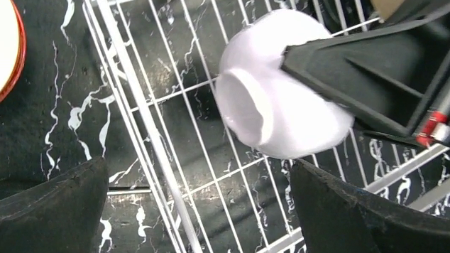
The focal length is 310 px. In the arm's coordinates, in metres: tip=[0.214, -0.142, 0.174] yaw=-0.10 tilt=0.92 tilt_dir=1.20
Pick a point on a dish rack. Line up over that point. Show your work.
Dish rack: at (113, 39)
Where the gripper would land: (146, 146)
Error right in the image ≈ -0.036 m
Error up in the image ≈ 0.071 m
Image right, in the arm's axes = (cos(yaw), sin(yaw)) = (cos(-0.10), sin(-0.10)) = (0.995, -0.100)
Image up, in the arm's axes = (-sin(yaw), cos(yaw)) = (0.100, 0.995)
Move = error right · image right + error up · image up = -0.036 · (0.995, -0.100) + 0.071 · (0.100, 0.995) = (-0.029, 0.074) m
Goal = tip + move = (0.214, -0.142) + (-0.029, 0.074) = (0.185, -0.068) m
Length of the move = √((-0.029)² + 0.074²) = 0.079 m
Lined up before the move (within 0.02 m)? 0.079 ≥ 0.02, so no
